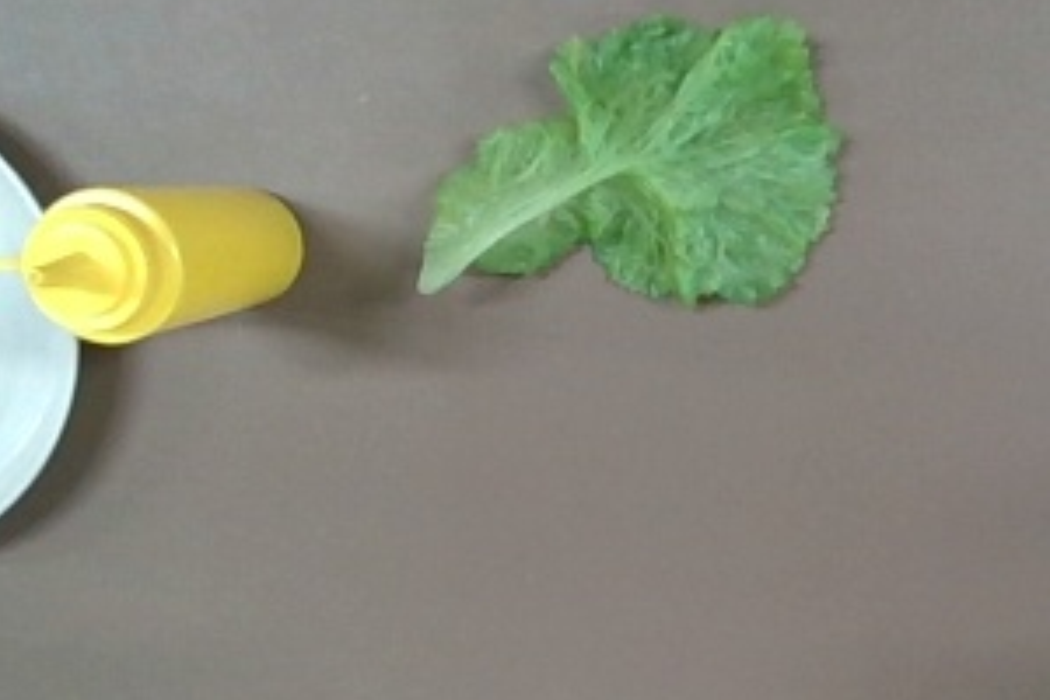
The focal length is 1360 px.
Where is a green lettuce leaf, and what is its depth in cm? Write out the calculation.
Position in the image: (691, 155)
Opposite edges: (479, 150), (835, 165)
Span in pixels = sqrt((835 - 479)^2 + (165 - 150)^2) = 356 px
Actual span: about 14.0 cm
Distance = focal length * actual span / span in pixels = 1360 * 14.0 / 356 = 53.5 cm
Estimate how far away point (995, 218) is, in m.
0.549
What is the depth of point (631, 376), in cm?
55.9
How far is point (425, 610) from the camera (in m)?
0.575
